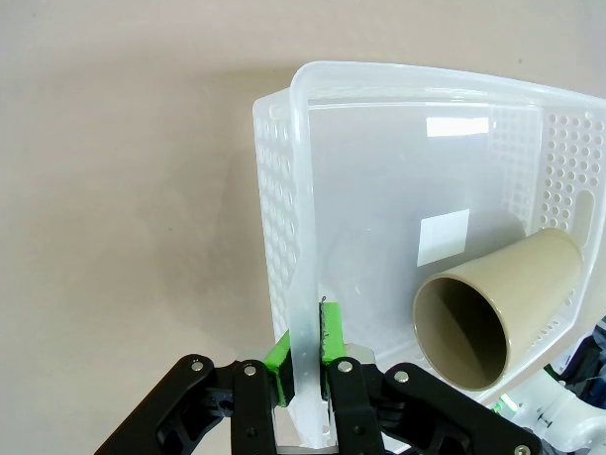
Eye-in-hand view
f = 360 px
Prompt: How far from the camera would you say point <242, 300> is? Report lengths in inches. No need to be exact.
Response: About 9 in from the camera.

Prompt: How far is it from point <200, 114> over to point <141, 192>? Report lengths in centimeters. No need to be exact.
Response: Approximately 5 cm.

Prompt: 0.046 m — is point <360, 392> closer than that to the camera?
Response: No.

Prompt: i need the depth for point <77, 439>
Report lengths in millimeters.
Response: About 204 mm from the camera.

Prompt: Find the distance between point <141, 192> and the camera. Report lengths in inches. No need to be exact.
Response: 7 in.

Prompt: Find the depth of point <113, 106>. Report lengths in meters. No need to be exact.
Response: 0.16 m or so.

